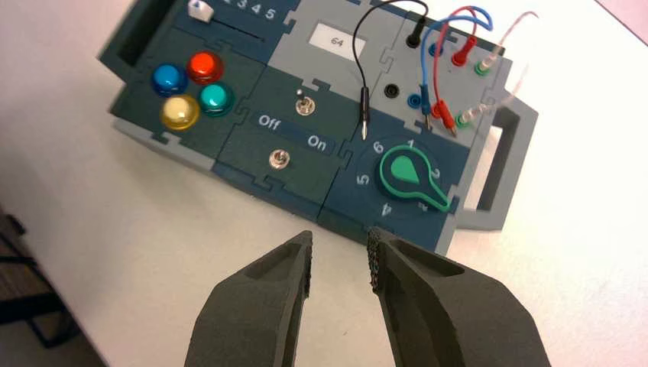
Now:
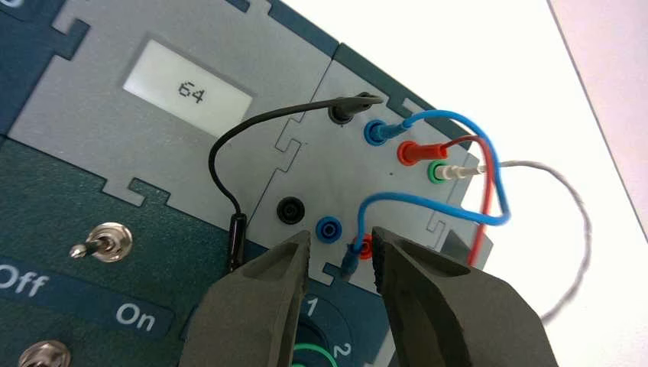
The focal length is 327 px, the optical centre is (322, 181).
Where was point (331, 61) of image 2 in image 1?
[404, 19]
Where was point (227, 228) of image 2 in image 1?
[359, 99]
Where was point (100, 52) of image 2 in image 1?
[299, 30]
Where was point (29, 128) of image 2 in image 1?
[274, 61]
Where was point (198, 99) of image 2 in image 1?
[340, 44]
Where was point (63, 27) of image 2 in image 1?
[286, 22]
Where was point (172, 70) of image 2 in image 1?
[328, 33]
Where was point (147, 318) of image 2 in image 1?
[322, 143]
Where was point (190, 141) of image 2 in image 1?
[338, 62]
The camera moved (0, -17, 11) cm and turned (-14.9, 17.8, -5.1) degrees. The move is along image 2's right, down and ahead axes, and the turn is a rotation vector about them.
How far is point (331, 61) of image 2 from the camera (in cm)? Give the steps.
In image 1: (404, 19)
Lens distortion: small
Without the rotation = (404, 19) rotated by (14.9, -17.8, 5.1) degrees = (326, -91)
Disparity in y = -91 - 61 = -152 px
Pixels from centre = -91 - 181 = -272 px
Depth = (focal length * move down - pixels from centre * move ahead) / disparity = (327 * (-17) - (-272) * 11) / (-152) = (-5559 - (-2992)) / (-152) = -2567 / (-152) = 16.9 cm
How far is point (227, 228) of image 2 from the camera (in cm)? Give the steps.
In image 1: (359, 99)
Lens distortion: small
Without the rotation = (359, 99) rotated by (14.9, -17.8, 5.1) degrees = (267, -3)
Disparity in y = -3 - 228 = -231 px
Pixels from centre = -3 - 181 = -184 px
Depth = (focal length * move down - pixels from centre * move ahead) / disparity = (327 * (-17) - (-184) * 11) / (-231) = (-5559 - (-2024)) / (-231) = -3535 / (-231) = 15.3 cm
